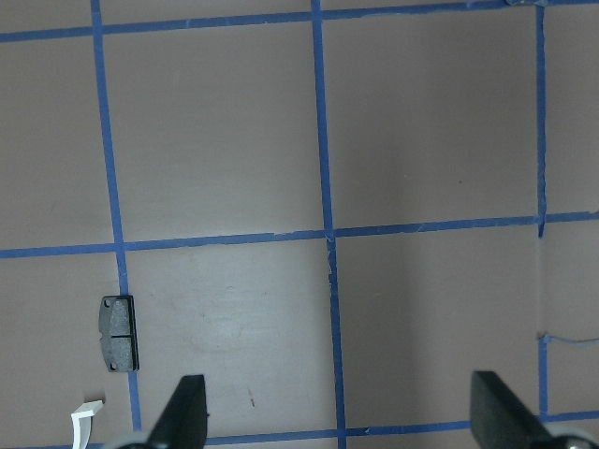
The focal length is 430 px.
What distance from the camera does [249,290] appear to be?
1.636 feet

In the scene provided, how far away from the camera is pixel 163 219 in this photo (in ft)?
1.612

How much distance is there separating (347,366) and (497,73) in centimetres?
37.1

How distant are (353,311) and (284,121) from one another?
22.9 cm

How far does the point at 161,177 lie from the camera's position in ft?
1.597

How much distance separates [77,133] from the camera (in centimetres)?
48.2

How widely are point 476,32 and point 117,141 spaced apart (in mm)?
414

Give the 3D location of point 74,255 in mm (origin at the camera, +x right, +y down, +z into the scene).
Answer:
(-259, 34, 494)

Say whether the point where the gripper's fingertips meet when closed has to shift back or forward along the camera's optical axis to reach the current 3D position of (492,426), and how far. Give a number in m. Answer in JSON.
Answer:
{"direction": "back", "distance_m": 0.032}

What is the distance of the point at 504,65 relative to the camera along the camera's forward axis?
0.477 metres

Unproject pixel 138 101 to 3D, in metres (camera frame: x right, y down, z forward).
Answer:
(-0.180, -0.138, 0.479)

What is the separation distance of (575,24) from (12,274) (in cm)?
68.9

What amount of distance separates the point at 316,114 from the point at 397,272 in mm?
201

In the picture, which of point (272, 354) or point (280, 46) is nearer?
point (280, 46)

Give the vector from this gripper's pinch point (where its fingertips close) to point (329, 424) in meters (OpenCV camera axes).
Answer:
(0.021, 0.177, 0.353)

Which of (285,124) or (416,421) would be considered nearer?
(285,124)

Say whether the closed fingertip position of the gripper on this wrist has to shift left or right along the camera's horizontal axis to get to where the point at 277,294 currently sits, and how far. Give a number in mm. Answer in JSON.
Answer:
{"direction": "left", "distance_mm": 41}

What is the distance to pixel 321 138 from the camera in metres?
0.484

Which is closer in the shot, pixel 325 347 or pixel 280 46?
pixel 280 46

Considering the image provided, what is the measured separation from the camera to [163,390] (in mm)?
509

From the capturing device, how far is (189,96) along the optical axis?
1.572 feet

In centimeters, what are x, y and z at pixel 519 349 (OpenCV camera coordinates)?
(25.4, 14.4, 50.6)

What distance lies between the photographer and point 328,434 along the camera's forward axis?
514 mm

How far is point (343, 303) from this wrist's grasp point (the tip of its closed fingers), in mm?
343

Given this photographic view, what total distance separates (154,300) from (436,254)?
12.88 inches
